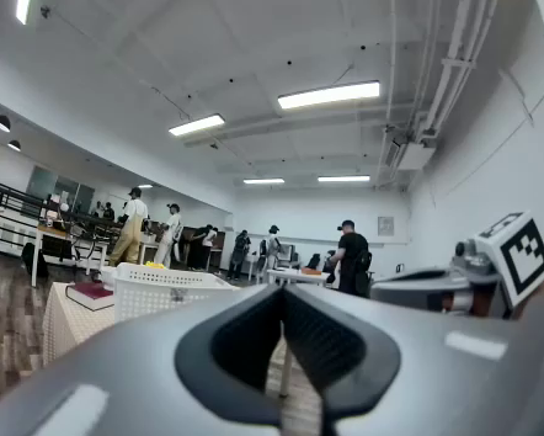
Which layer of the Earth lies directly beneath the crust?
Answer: The mantle
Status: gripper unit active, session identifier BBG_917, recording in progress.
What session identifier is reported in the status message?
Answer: BBG_917
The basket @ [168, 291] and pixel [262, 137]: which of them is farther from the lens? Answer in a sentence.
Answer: My answer is pixel [262, 137].
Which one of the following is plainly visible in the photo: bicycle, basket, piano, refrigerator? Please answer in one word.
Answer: Basket
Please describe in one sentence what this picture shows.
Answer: A wide-angle view past dark gripper jaws shows a large white room where several people stand near tables under bright ceiling lights.
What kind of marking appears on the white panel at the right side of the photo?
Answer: A black-and-white square fiducial pattern
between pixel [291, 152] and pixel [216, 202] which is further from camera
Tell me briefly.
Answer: Probably pixel [216, 202].
